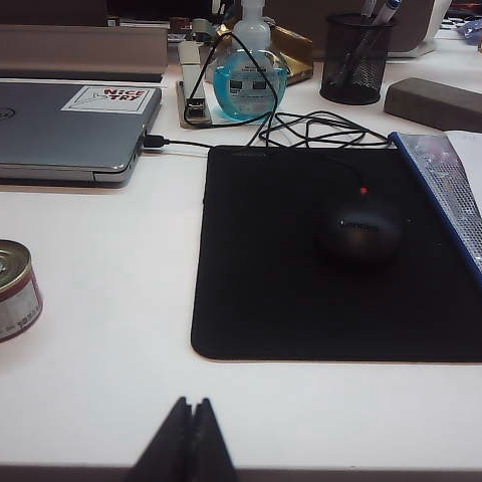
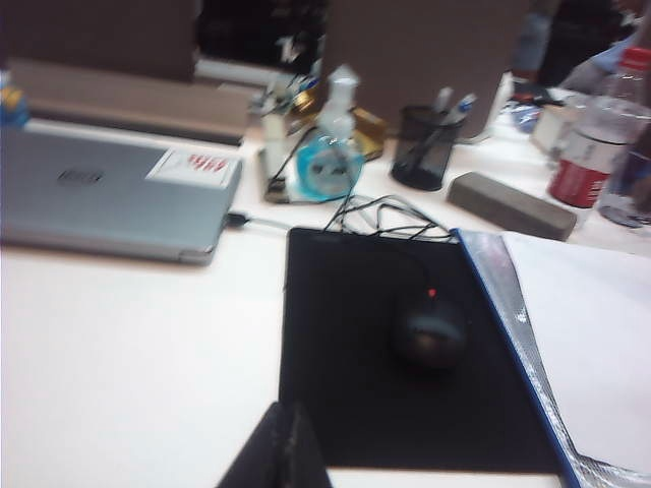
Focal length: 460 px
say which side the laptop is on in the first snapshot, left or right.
left

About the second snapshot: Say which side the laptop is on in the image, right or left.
left

